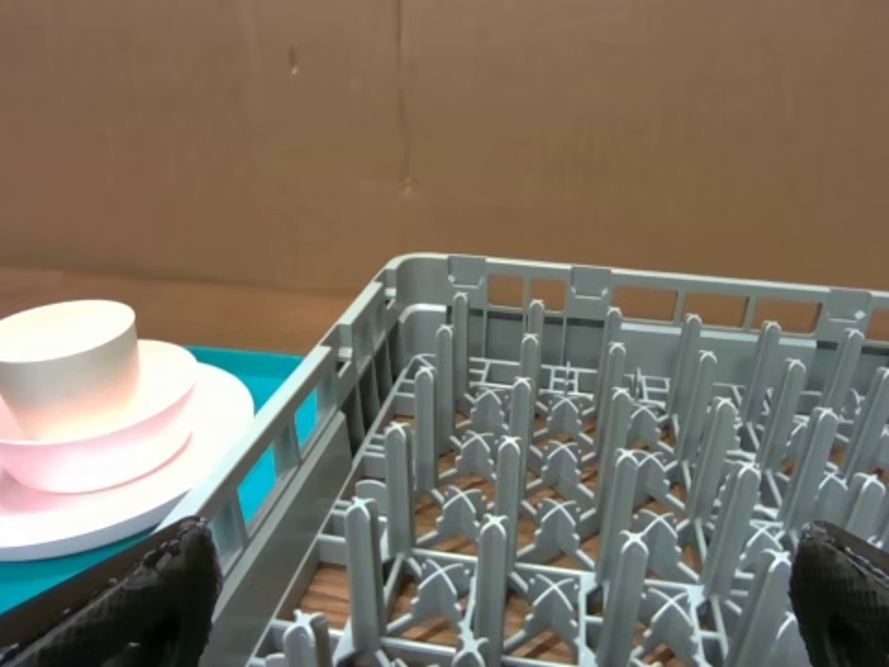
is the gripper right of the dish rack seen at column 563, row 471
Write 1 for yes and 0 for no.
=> 0
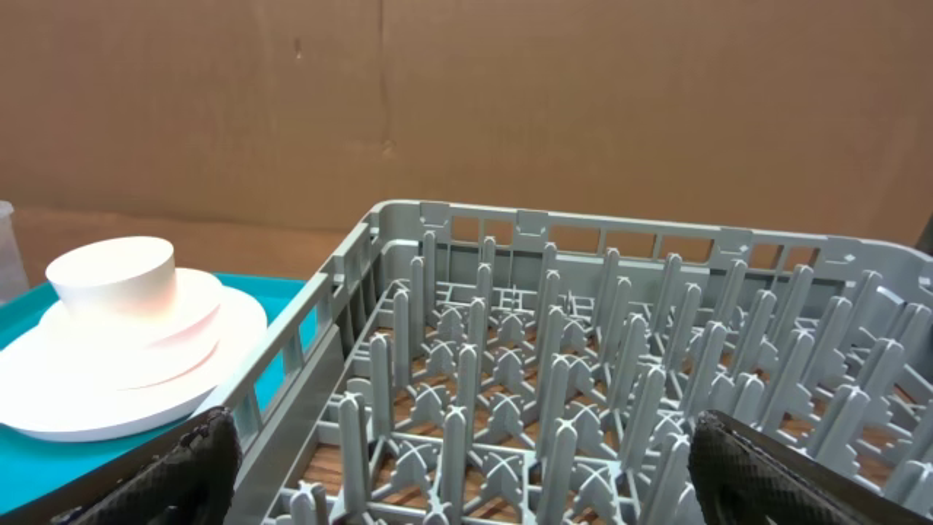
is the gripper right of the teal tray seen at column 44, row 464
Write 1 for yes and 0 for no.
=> 1
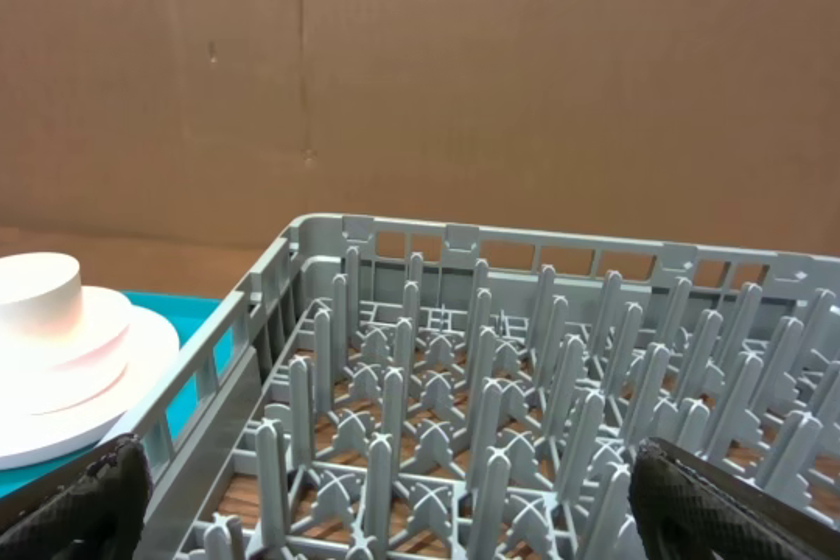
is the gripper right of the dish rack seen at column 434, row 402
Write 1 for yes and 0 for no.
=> 0
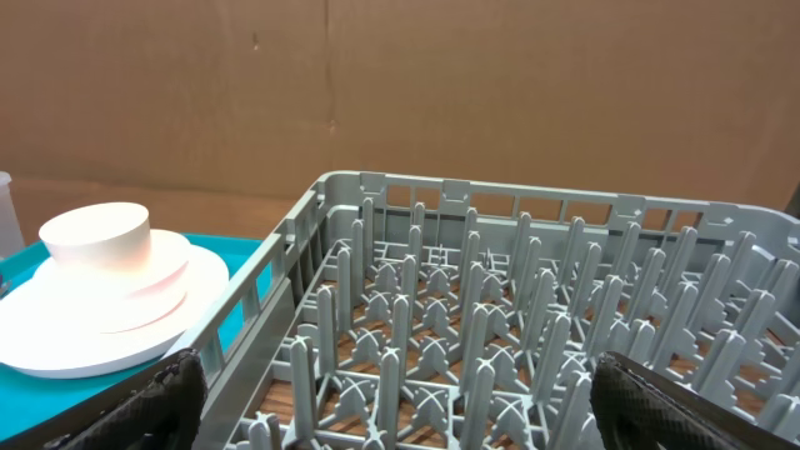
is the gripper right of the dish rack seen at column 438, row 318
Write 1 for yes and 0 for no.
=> 0
